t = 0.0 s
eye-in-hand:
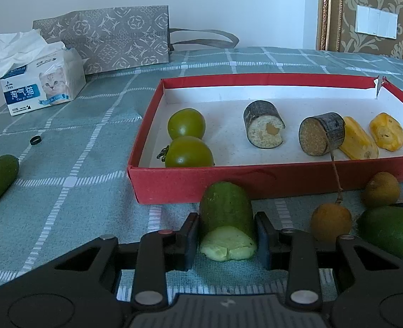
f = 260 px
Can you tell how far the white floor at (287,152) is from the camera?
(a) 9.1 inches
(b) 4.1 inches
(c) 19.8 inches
(a)

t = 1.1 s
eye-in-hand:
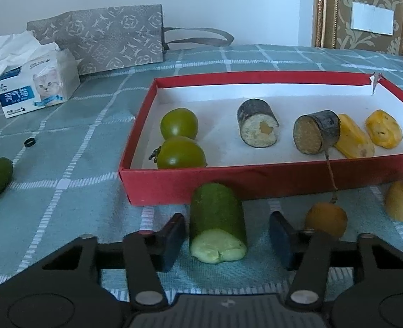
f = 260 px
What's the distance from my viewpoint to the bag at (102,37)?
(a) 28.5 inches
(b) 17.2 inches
(b)

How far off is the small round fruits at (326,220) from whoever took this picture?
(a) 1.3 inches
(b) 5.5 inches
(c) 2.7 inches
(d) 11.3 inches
(b)

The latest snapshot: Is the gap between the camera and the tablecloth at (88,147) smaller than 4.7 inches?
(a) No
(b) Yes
(a)

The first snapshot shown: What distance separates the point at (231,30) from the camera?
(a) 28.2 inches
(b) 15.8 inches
(a)

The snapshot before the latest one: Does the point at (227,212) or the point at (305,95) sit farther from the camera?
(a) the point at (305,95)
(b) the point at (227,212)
(a)

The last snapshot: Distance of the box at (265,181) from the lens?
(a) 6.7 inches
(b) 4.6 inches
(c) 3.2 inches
(a)

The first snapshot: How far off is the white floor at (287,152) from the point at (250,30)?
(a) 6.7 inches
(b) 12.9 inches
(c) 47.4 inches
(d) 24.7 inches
(d)

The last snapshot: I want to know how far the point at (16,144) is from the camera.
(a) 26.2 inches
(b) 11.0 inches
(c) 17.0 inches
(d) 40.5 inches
(b)

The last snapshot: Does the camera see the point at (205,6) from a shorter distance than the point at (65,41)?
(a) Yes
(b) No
(b)

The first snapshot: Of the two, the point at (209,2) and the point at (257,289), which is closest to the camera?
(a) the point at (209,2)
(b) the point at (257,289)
(b)

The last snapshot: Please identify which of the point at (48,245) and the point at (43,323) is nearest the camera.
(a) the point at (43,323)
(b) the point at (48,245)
(a)

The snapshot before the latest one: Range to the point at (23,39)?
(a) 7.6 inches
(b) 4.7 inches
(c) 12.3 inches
(c)

